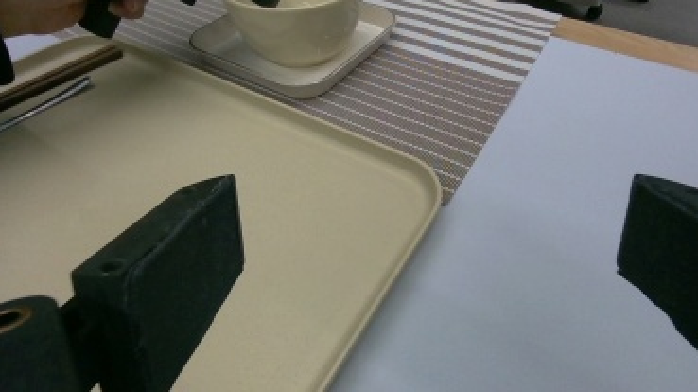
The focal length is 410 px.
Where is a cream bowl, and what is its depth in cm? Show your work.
Pixel: (297, 33)
Edge pixels: (226, 7), (360, 7)
Size in the image = 360 - 226 = 134 px
Actual size ≈ 10.2 cm
Depth = focal length · actual size / size in the image = 410 · 10.2 / 134 = 31.2 cm
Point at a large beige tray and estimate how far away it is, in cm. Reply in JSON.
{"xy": [167, 129], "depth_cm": 30.0}
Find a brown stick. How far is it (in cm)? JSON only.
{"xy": [103, 55], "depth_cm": 36.3}
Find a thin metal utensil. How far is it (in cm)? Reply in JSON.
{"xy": [82, 84], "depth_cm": 33.5}
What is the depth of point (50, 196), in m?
0.257
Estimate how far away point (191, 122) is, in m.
0.307
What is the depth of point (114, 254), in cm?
5.8
